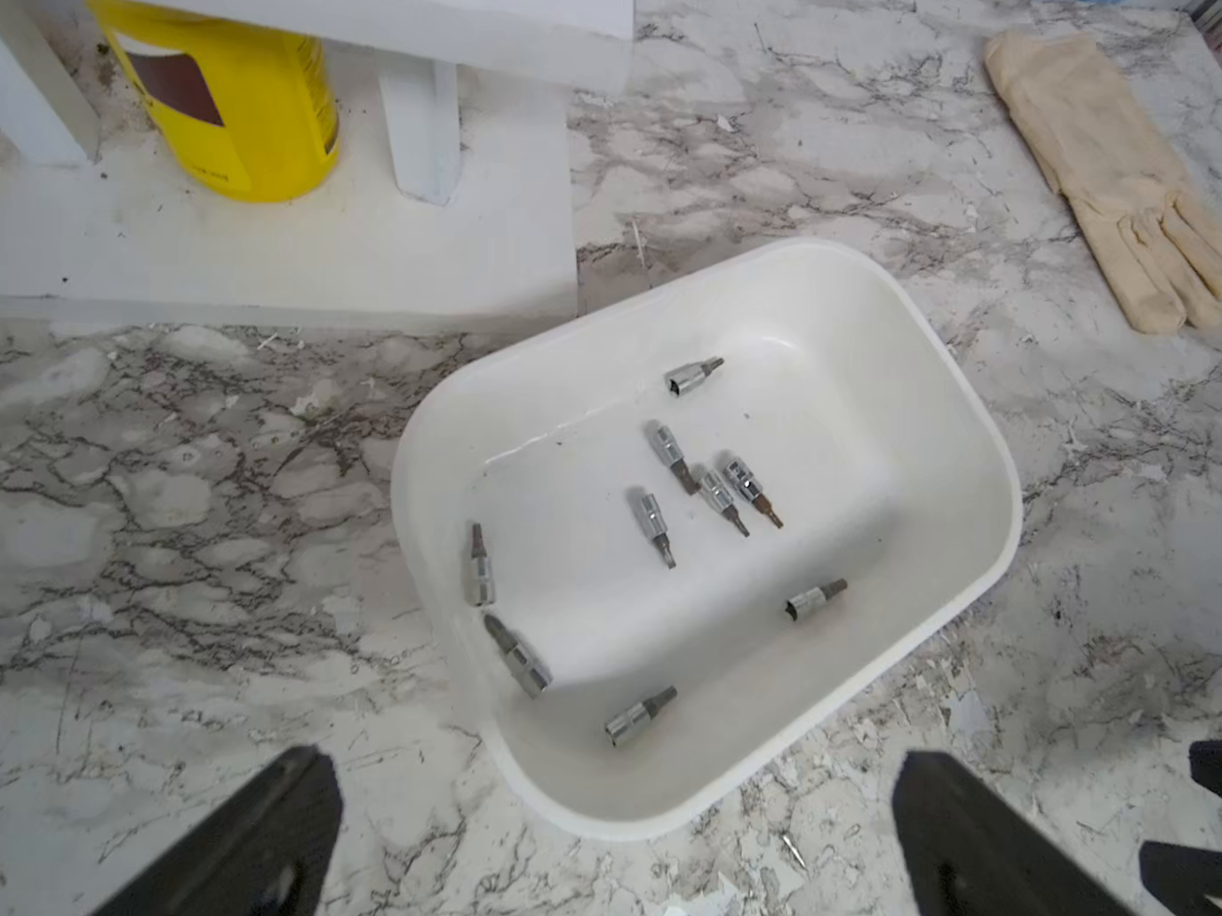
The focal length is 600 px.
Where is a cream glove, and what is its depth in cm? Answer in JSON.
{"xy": [1177, 260], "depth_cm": 41.1}
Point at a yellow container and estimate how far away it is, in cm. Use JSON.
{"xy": [228, 83], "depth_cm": 21.9}
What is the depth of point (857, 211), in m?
0.385
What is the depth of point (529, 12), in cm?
15.5
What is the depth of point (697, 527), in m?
0.291
